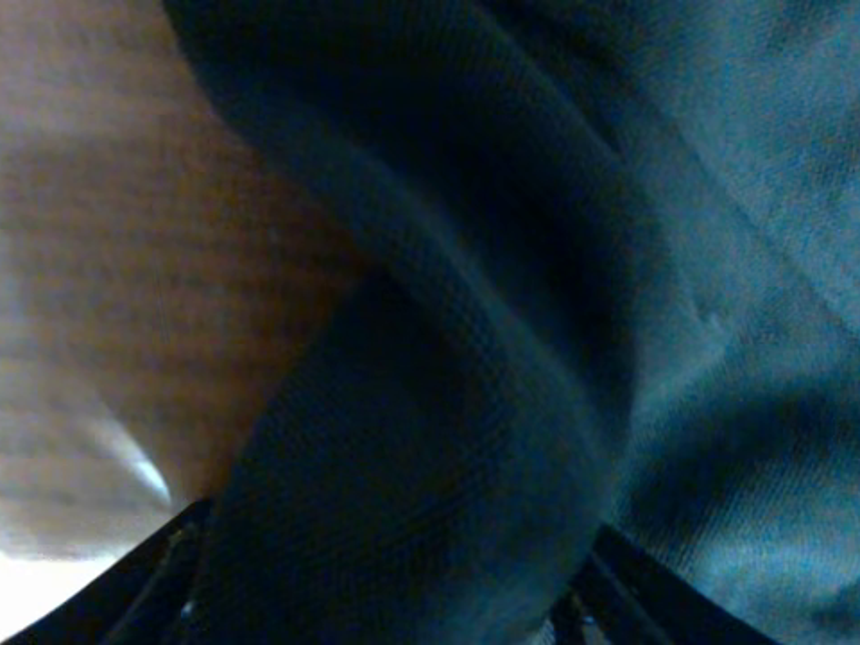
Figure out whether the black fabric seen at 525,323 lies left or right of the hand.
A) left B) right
B)
